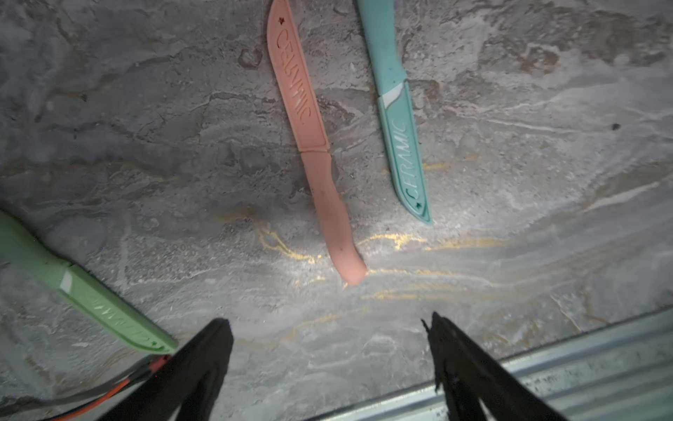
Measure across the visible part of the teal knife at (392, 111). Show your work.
True span ~ 2.0 cm
Endpoints: (379, 114), (411, 108)
Span in pixels = sqrt((411 - 379)**2 + (114 - 108)**2) = 33 px
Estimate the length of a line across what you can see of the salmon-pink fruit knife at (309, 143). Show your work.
True span ~ 1.9 cm
Endpoints: (298, 147), (327, 138)
Span in pixels = sqrt((327 - 298)**2 + (147 - 138)**2) = 30 px
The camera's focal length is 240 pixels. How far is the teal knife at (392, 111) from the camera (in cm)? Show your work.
Distance = focal length * true span / span in pixels = 240 * 2.0 / 33 = 14.5 cm
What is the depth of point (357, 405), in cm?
19.1
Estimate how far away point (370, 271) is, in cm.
16.9
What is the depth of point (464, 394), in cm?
7.9
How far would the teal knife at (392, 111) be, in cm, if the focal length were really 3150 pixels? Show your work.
Distance = focal length * true span / span in pixels = 3150 * 2.0 / 33 = 190.9 cm
